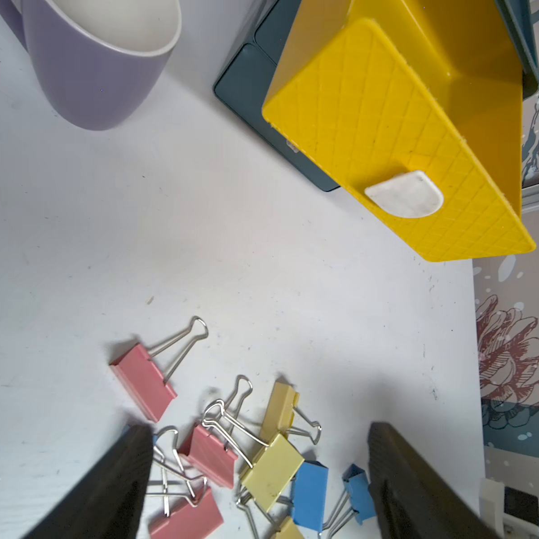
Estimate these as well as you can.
True or false: from the camera, it is false that the purple cup is left of the blue clip located at column 310, row 483?
False
To keep the purple cup in the shot while discarding one half, left or right, which half goes?
Right
After the wrist spins the camera half a turn around its viewing axis, where would the blue clip located at column 310, row 483 be relative to the pink clip located at column 145, row 382: right or left?
Left
Which border of the frame, left or right, lies nearest the pink clip located at column 145, row 382?
Left
In a y-up frame laid over the photo, is the y component of the offset vector from the pink clip located at column 145, row 382 toward the purple cup positive or negative?
Positive
In a NumPy image array indexed as img[row, col] with row 0 at the top, is the row index of the blue clip located at column 310, row 483 smaller than that of the purple cup?
No
